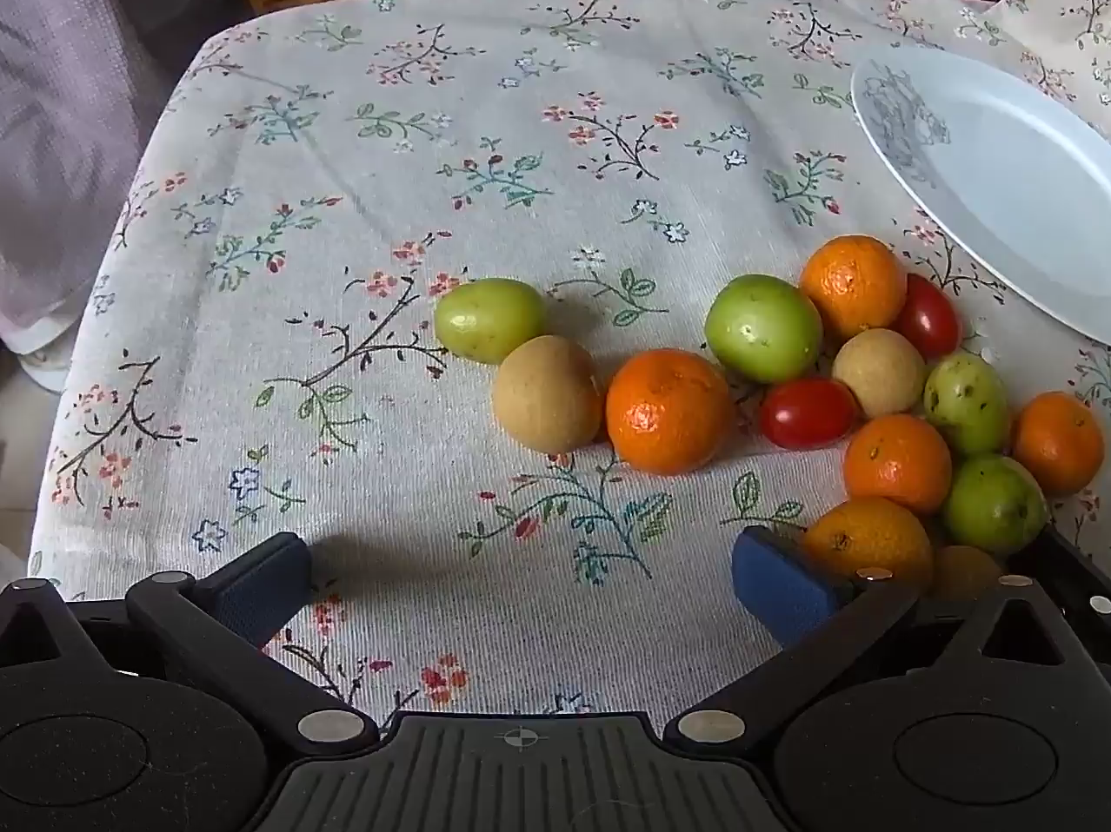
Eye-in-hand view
Between the white plate and the orange seen at (668, 410), the lens is nearest to the orange.
The vector from the orange seen at (668, 410) to the floral cloth seen at (620, 135) has a length of 5 inches.
